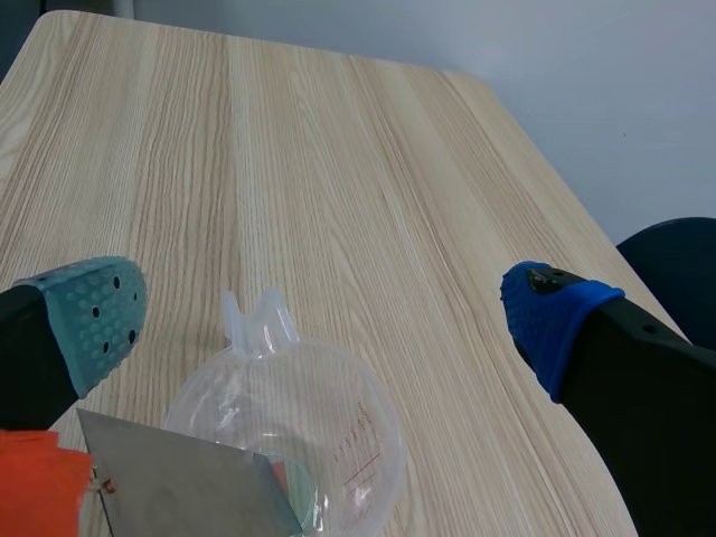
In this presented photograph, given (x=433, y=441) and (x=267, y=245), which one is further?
(x=267, y=245)

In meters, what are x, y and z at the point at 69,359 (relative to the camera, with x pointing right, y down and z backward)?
(-0.059, 0.019, -0.086)

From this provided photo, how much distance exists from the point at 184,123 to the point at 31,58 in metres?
0.173

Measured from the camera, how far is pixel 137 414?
9.51 inches

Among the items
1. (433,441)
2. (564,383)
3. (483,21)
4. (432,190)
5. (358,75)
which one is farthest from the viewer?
(483,21)

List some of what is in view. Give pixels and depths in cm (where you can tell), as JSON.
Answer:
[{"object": "cup", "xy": [297, 430], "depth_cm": 23.9}, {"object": "grey metal strip", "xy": [185, 487]}]

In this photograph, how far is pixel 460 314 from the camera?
34.9cm

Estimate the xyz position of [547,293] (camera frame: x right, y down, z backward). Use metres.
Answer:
(0.040, 0.006, -0.096)

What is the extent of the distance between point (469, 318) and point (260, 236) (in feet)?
0.589

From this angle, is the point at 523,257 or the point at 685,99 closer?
the point at 523,257

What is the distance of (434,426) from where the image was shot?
0.920 feet

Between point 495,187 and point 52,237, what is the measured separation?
0.412m

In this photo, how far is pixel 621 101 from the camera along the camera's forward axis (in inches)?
24.51

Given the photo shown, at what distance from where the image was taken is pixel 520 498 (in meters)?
0.262

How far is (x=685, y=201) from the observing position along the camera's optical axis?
670 mm

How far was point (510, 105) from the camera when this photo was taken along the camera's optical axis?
683mm

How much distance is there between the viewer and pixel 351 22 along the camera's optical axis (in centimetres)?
69.5

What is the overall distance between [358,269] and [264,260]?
7.4 centimetres
